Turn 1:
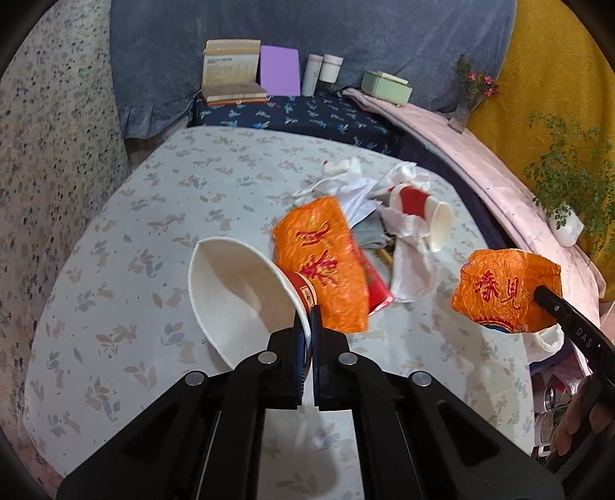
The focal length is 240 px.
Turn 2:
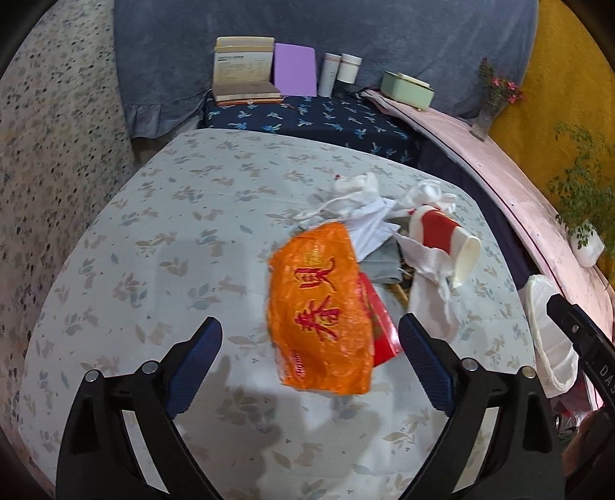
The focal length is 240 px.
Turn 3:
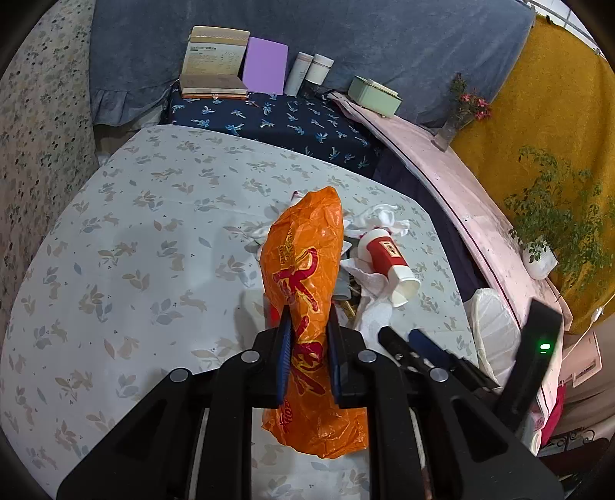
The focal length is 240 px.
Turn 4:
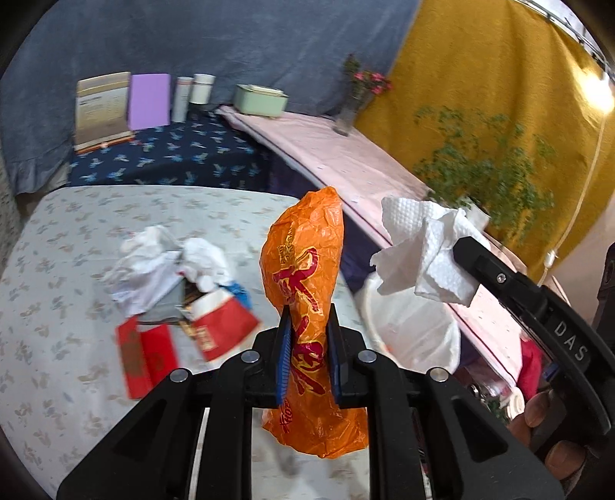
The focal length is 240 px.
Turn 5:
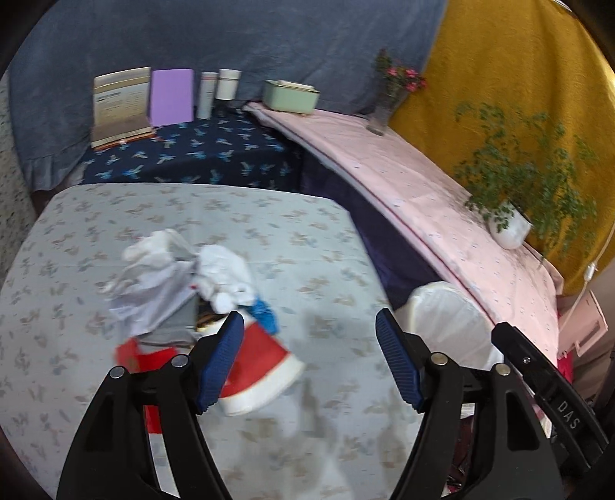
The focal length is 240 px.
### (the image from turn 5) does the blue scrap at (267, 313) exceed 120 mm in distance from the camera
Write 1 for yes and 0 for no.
1

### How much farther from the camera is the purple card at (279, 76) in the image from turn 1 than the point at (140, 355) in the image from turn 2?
578 mm

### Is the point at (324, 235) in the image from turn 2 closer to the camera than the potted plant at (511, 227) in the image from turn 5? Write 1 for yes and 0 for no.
1

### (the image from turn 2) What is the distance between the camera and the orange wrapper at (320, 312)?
171 mm

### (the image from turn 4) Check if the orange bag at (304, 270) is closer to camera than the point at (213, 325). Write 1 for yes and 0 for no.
1

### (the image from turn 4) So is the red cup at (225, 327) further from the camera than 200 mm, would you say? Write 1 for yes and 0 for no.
1

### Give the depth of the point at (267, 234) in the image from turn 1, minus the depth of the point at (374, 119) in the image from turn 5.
-718 mm

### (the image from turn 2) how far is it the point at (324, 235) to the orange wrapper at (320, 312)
69 mm

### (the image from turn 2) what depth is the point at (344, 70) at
733 mm

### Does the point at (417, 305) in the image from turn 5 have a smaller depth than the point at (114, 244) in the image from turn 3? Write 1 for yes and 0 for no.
0

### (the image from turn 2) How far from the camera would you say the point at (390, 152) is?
726 mm

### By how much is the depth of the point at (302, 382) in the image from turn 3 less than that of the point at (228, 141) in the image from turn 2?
302 mm

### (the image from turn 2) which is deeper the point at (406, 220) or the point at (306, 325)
the point at (406, 220)

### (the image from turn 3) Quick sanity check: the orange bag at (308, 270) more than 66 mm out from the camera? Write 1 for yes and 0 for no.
1

